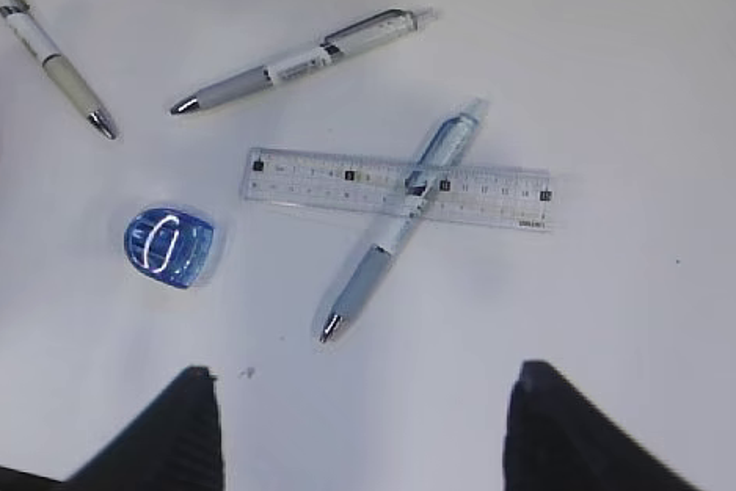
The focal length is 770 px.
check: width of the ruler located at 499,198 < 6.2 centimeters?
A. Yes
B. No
A
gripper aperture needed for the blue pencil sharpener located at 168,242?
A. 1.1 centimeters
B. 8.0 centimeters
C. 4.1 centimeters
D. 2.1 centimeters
C
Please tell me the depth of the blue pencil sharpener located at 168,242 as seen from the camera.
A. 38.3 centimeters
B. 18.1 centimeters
A
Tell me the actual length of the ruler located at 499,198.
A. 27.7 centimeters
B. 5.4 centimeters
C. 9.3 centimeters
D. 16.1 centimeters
D
